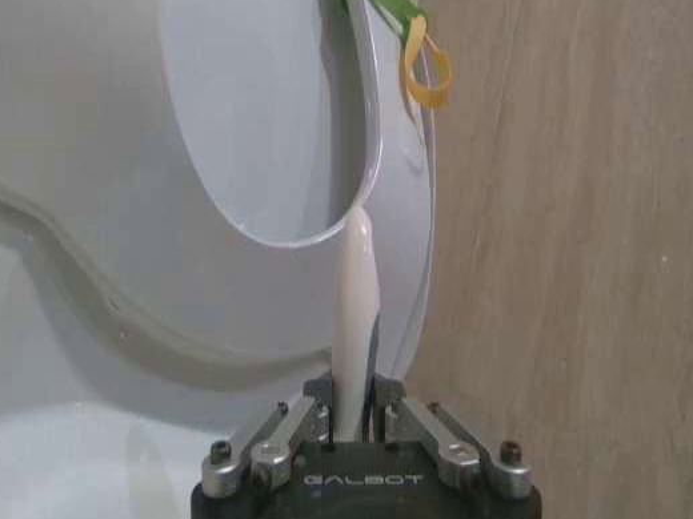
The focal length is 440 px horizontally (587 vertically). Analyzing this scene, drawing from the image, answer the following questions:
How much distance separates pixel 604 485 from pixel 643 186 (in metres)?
0.307

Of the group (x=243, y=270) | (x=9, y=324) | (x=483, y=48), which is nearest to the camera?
(x=9, y=324)

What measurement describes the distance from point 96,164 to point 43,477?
0.428 feet

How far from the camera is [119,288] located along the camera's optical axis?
0.255m

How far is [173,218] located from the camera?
26.1 cm

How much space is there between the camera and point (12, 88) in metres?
0.211

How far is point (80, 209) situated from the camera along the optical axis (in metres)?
0.234

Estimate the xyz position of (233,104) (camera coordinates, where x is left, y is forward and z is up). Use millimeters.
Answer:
(97, 363, 99)

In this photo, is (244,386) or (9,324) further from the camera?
(244,386)

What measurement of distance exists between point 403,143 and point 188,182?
0.219m

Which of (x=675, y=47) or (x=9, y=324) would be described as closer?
(x=9, y=324)

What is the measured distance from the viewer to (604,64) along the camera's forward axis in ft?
2.265

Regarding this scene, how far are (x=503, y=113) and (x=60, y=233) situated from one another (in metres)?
0.738

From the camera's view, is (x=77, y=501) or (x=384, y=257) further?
(x=384, y=257)

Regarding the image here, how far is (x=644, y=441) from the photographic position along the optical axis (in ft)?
1.728

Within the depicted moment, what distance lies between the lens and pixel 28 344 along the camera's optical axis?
0.235 m

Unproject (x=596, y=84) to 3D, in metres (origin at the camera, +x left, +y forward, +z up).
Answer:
(-0.395, 0.689, 0.209)

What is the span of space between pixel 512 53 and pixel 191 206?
0.735 metres

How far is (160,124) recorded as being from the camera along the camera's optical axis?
0.806 feet

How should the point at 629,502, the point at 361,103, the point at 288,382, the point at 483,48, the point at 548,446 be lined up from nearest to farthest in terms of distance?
the point at 288,382 < the point at 361,103 < the point at 629,502 < the point at 548,446 < the point at 483,48

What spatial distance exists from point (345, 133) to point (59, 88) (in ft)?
0.850

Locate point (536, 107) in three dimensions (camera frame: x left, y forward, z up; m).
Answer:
(-0.327, 0.751, 0.198)

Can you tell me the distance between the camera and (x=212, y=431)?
12.77 inches
